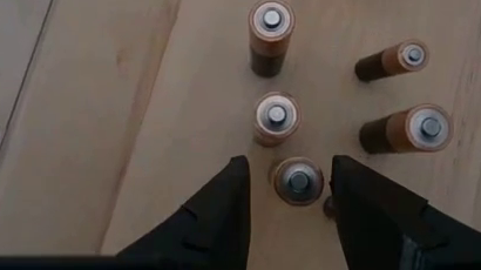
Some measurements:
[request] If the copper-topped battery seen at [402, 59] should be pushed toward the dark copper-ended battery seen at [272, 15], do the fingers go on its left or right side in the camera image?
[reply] right
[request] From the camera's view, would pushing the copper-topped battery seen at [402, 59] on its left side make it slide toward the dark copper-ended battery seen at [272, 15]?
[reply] no
